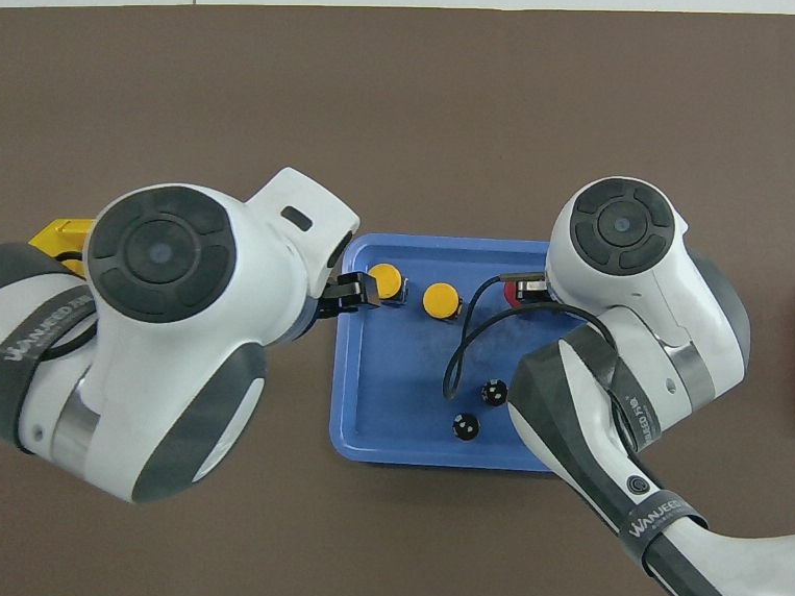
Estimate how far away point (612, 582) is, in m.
0.819
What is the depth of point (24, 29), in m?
0.896
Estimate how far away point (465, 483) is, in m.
0.836
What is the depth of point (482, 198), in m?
0.879
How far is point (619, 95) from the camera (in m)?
0.887
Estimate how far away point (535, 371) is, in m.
0.496
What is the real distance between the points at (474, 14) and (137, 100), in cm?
43.2
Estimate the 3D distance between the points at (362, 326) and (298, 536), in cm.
25.4
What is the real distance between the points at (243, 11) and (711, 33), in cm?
58.6
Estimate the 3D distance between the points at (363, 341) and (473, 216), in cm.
20.3
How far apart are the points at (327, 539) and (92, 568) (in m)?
0.269
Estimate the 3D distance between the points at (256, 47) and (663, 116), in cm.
51.3
